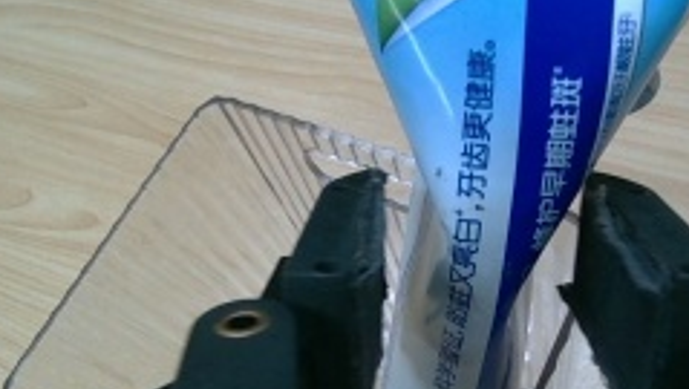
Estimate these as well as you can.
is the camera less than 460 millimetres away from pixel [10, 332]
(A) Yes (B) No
(A) Yes
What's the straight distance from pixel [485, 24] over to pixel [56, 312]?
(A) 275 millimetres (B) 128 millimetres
(B) 128 millimetres
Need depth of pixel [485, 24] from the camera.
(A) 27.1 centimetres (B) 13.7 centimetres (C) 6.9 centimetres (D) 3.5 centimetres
(C) 6.9 centimetres
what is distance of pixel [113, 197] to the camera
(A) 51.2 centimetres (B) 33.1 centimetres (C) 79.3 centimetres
(B) 33.1 centimetres
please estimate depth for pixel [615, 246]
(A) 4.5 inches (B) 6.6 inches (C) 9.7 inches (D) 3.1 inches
(D) 3.1 inches
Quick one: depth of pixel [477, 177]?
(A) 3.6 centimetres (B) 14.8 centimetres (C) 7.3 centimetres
(C) 7.3 centimetres
